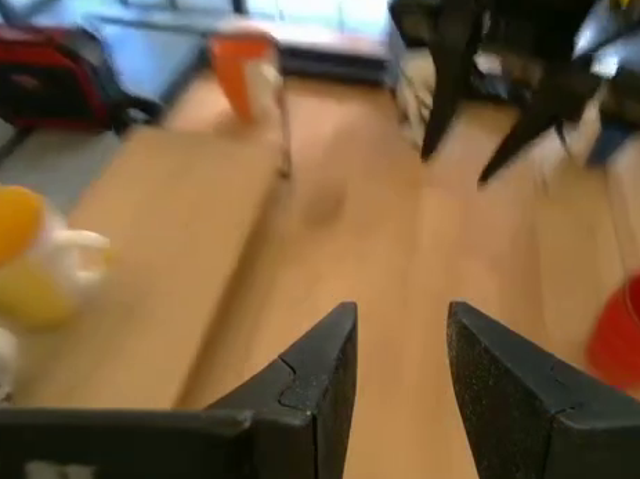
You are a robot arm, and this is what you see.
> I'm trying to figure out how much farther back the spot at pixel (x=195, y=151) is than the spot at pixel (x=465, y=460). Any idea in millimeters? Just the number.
183
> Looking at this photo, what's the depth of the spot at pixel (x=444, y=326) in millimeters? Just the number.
444
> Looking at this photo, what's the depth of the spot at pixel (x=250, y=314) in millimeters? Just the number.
460
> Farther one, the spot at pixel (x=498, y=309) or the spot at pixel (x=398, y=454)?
spot at pixel (x=498, y=309)
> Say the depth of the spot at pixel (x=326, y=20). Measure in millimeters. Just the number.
2335
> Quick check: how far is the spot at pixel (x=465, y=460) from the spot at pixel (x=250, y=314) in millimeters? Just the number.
240
